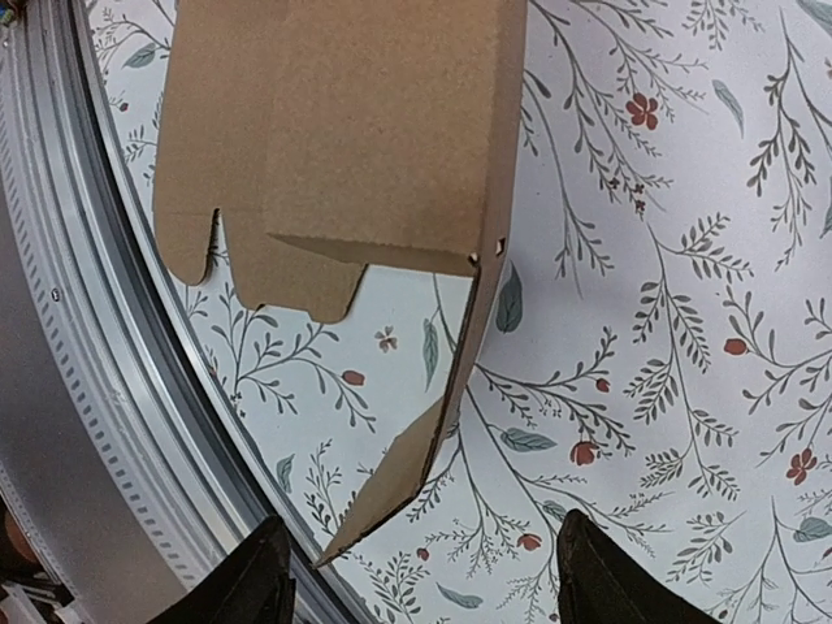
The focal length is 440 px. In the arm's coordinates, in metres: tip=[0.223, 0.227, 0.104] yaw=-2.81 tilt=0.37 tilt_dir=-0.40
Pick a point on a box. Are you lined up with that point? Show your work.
Box: pixel (345, 130)
Where the gripper would land: (484, 392)
Gap right in the picture: about -0.017 m
Gap up in the picture: about 0.091 m
Picture right, in the arm's axes = (cos(yaw), sin(yaw)) = (cos(-2.81), sin(-2.81)) = (-0.946, -0.326)
Picture up, in the arm's axes = (-sin(yaw), cos(yaw)) = (0.326, -0.946)
Move = gap right * picture right + gap up * picture up = -0.017 * (-0.946, -0.326) + 0.091 * (0.326, -0.946) = (0.046, -0.081) m
Target = tip + move = (0.223, 0.227) + (0.046, -0.081) = (0.269, 0.146) m
Distance to move = sqrt(0.046^2 + (-0.081)^2) = 0.093 m
Lined up (within 0.02 m)? 0.093 >= 0.02, so no
